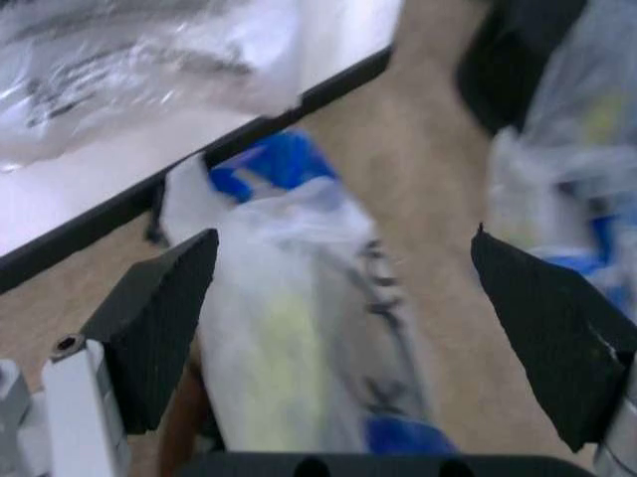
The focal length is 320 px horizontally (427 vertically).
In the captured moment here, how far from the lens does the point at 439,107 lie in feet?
2.47

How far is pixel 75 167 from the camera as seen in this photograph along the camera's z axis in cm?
41.6

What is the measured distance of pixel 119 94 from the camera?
32.9cm

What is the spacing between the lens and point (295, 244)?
264 millimetres

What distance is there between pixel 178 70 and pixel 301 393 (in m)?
0.28

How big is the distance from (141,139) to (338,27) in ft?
1.18

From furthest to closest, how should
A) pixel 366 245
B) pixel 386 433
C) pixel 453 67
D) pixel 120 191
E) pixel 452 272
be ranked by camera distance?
pixel 453 67
pixel 452 272
pixel 120 191
pixel 366 245
pixel 386 433

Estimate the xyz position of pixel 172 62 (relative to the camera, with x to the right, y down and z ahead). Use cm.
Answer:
(-15.2, -14.0, 33.6)

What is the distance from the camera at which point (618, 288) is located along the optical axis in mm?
506

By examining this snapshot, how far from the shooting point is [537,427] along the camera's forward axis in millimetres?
507

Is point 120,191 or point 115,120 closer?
point 115,120

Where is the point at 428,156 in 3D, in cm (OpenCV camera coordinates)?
(23.8, -13.5, 69.3)

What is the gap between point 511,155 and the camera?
602 mm

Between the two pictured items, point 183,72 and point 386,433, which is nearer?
point 386,433

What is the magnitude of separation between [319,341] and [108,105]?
280mm

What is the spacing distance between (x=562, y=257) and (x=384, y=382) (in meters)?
0.45

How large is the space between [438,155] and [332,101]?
0.24 m

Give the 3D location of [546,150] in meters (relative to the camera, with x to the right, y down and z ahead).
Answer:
(0.439, -0.129, 0.615)

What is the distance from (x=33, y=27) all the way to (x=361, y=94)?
577 mm

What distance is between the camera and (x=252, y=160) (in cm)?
30.4

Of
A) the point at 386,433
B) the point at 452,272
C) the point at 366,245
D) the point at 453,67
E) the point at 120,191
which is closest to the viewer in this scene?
the point at 386,433

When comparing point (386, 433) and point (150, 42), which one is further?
point (150, 42)

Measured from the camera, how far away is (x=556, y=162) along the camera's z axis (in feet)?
1.96
